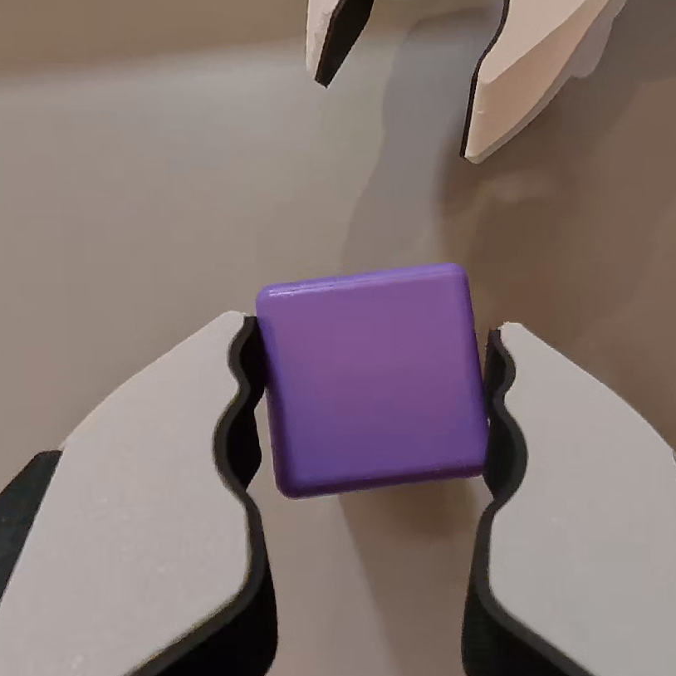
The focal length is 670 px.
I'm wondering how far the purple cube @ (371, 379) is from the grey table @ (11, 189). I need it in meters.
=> Roughly 0.221 m in a straight line.
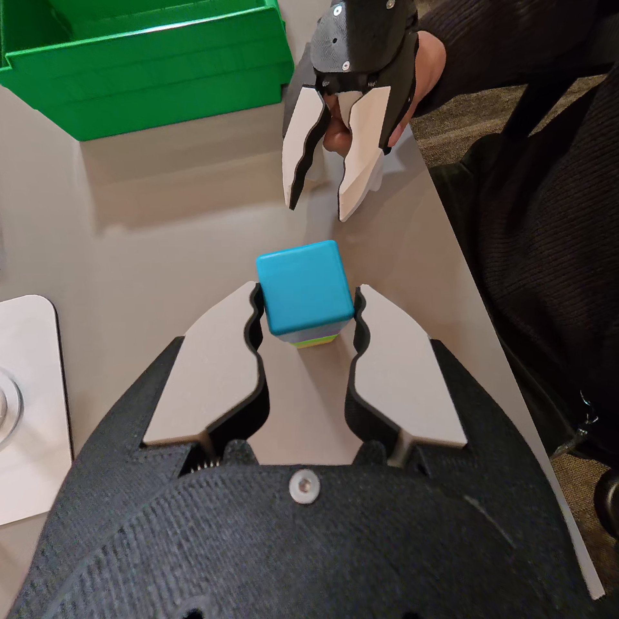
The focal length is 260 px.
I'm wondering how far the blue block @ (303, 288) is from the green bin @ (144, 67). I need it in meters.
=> Roughly 0.315 m in a straight line.
